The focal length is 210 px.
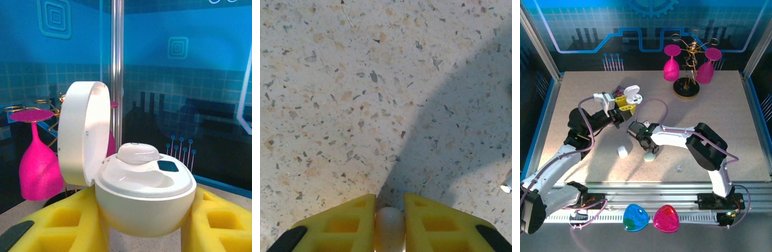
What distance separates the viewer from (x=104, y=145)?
110 millimetres

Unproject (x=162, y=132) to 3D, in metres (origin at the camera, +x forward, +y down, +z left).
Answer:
(0.844, 0.027, -0.153)

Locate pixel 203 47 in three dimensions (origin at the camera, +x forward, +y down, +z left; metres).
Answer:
(0.679, -0.270, -0.264)

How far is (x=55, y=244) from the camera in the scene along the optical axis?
0.058 metres

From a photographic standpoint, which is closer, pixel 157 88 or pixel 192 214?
pixel 192 214

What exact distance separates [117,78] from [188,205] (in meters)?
0.843

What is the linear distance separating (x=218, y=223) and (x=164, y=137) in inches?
30.96

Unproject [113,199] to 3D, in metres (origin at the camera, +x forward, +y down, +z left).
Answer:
(0.066, 0.023, 0.004)

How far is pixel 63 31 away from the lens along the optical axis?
65.1cm

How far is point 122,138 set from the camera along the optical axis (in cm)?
96.7

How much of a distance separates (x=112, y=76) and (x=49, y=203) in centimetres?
53.4

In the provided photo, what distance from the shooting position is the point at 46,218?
0.213 ft

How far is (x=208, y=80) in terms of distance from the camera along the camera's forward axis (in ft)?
2.278

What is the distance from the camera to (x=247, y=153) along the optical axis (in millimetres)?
675

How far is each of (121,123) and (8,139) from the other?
47.9 cm

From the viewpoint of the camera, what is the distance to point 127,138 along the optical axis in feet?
3.116

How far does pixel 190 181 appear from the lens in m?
0.072

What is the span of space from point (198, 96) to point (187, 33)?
22.3 cm

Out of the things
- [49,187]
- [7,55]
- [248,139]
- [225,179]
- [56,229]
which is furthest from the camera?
[225,179]

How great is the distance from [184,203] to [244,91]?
69.6cm

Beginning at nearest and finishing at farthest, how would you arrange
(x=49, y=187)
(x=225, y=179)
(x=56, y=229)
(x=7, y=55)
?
(x=56, y=229)
(x=49, y=187)
(x=7, y=55)
(x=225, y=179)

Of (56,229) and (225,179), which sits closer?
(56,229)

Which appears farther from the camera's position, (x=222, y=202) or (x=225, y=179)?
(x=225, y=179)
